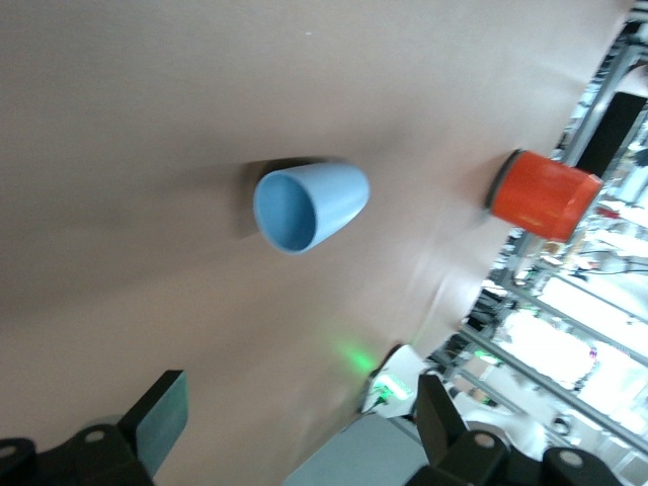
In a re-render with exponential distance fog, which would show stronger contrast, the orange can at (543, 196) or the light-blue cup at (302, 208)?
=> the light-blue cup
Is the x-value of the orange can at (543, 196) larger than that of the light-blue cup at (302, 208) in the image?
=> yes
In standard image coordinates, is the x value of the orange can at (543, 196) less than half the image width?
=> no
